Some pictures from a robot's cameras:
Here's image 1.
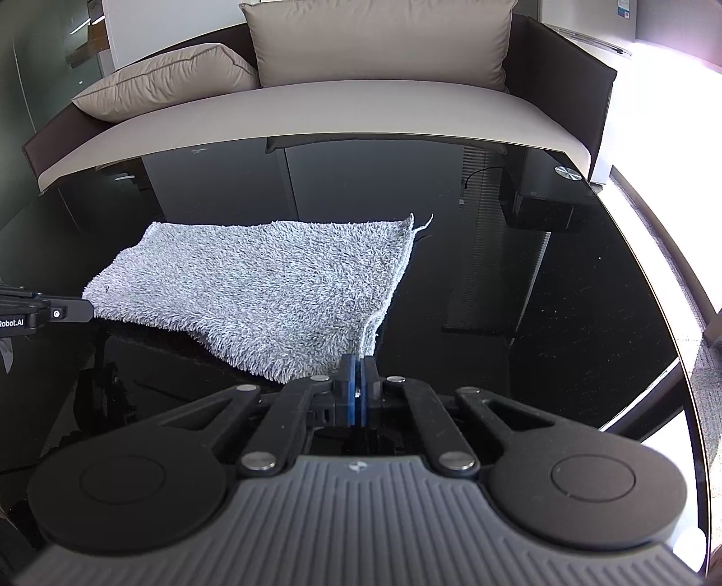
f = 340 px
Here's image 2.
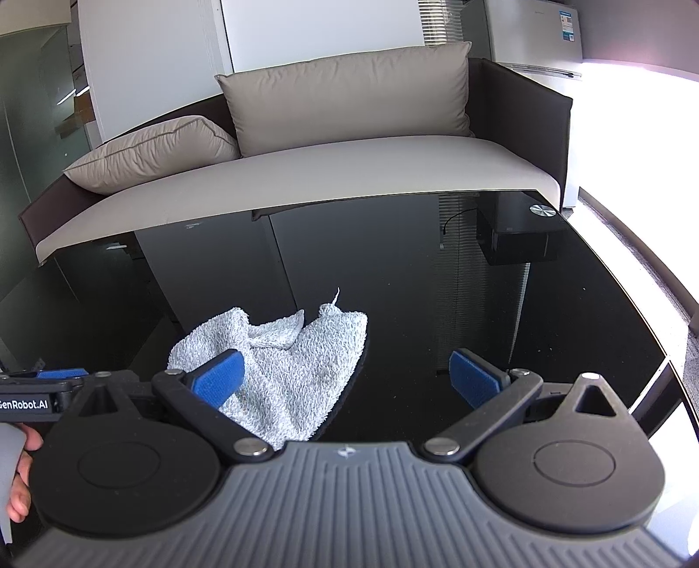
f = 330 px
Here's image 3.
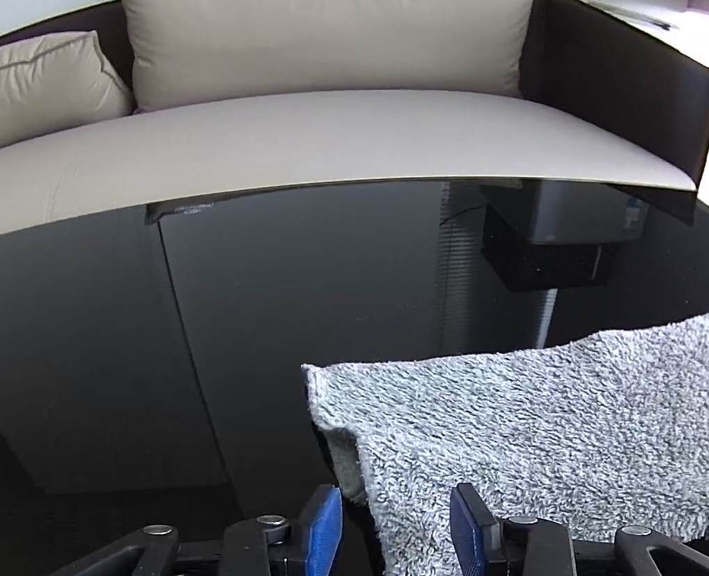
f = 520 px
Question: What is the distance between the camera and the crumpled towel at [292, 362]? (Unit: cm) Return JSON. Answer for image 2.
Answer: {"answer_cm": 25}

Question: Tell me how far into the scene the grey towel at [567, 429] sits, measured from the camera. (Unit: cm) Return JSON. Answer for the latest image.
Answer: {"answer_cm": 22}

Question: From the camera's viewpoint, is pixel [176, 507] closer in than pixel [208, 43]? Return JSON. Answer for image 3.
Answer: {"answer": true}

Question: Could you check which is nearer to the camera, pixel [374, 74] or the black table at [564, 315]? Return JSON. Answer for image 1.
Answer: {"answer": "black table at [564, 315]"}

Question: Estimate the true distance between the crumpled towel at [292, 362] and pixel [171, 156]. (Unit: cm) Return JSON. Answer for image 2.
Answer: {"answer_cm": 125}

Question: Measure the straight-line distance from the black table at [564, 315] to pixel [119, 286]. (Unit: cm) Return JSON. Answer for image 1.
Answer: {"answer_cm": 37}

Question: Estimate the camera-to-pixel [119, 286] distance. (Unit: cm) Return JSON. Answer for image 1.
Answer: {"answer_cm": 25}

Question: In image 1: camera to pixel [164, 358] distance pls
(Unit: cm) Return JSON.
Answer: {"answer_cm": 21}

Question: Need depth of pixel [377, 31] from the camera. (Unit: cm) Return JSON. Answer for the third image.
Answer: {"answer_cm": 105}

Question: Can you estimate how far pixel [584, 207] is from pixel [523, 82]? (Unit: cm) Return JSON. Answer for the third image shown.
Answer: {"answer_cm": 92}

